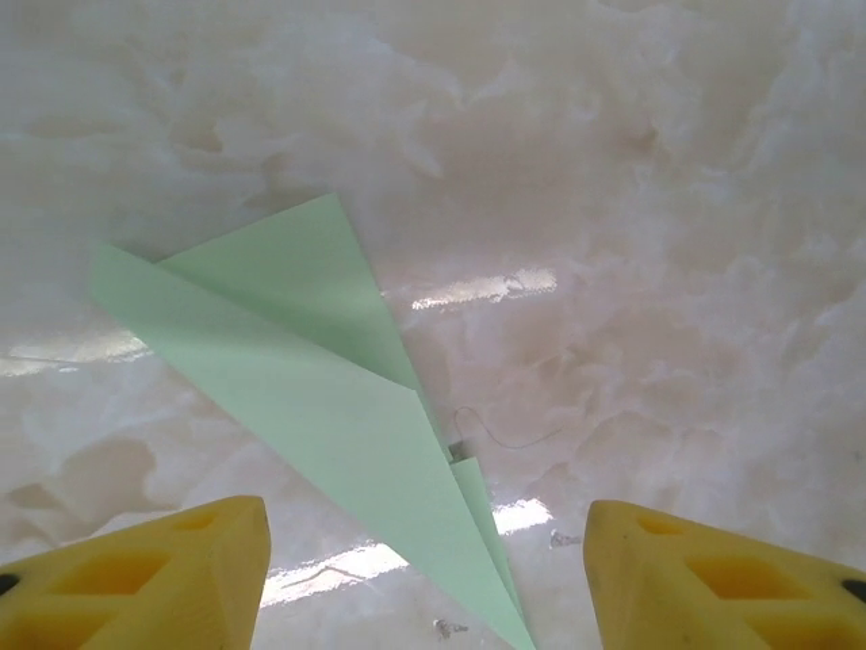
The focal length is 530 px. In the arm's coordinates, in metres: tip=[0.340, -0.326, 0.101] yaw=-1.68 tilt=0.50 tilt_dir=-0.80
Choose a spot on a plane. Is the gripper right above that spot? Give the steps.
Plane: pixel (325, 379)
Going straight down, the gripper lands at: (343, 414)
Gap right in the image: about -0.006 m
Gap up in the image: about 0.011 m
Image right, in the arm's axes = (cos(yaw), sin(yaw)) = (cos(-1.68), sin(-1.68)) = (-0.109, -0.994)
Image up, in the arm's axes = (-sin(yaw), cos(yaw)) = (0.994, -0.109)
Move = gap right * image right + gap up * image up = -0.006 * (-0.109, -0.994) + 0.011 * (0.994, -0.109) = (0.012, 0.005) m
Target = tip + move = (0.340, -0.326) + (0.012, 0.005) = (0.352, -0.321) m
Distance to move = sqrt(0.012^2 + 0.005^2) = 0.013 m
Lined up (within 0.02 m)? 0.013 < 0.02, so yes
